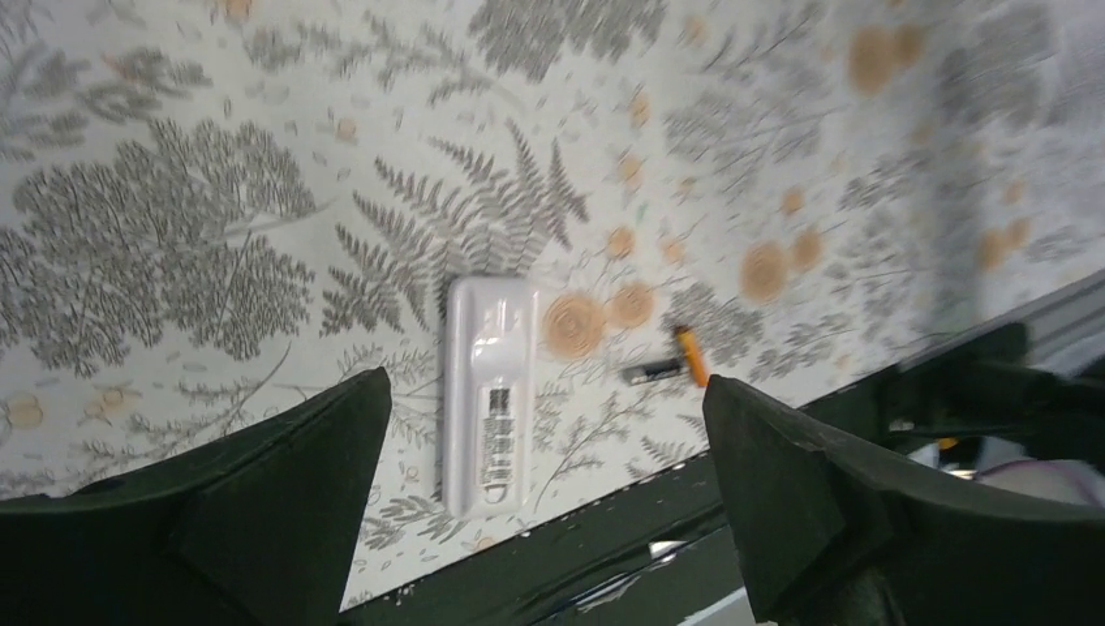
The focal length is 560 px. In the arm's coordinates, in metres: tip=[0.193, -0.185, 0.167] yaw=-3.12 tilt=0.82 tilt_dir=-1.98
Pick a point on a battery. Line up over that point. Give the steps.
Battery: at (657, 371)
Spot straight below the gripper: (424, 314)
Error right in the picture ≈ 0.142 m
Error up in the picture ≈ -0.043 m
Picture right, in the arm's axes = (cos(yaw), sin(yaw)) = (cos(-3.12), sin(-3.12)) = (-1.000, -0.022)
Picture up, in the arm's axes = (-sin(yaw), cos(yaw)) = (0.022, -1.000)
Move = error right × picture right + error up × picture up = 0.142 × (-1.000, -0.022) + (-0.043) × (0.022, -1.000) = (-0.143, 0.040) m
Target = tip + move = (0.193, -0.185) + (-0.143, 0.040) = (0.050, -0.145) m
Distance to move = √((-0.143)² + 0.040²) = 0.148 m
Lined up to begin with (within 0.02 m)? 0.148 ≥ 0.02, so no
